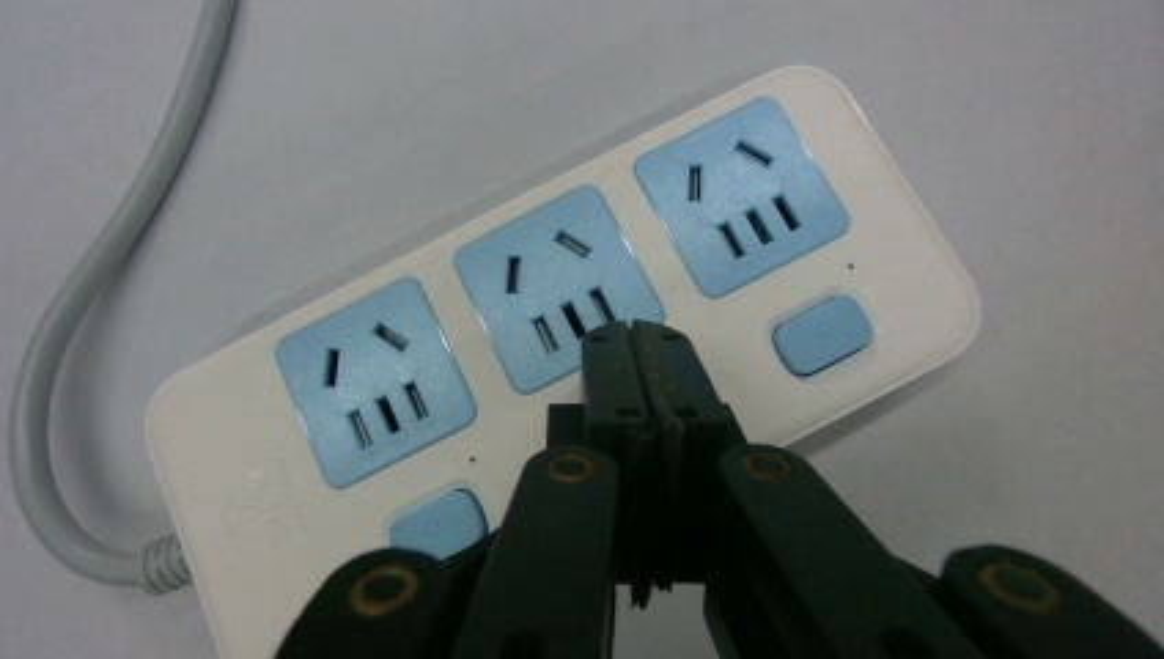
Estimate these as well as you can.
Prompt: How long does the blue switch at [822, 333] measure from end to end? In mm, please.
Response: 18

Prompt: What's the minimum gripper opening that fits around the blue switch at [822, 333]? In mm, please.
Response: 12

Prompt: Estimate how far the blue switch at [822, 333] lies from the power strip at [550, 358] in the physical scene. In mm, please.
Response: 53

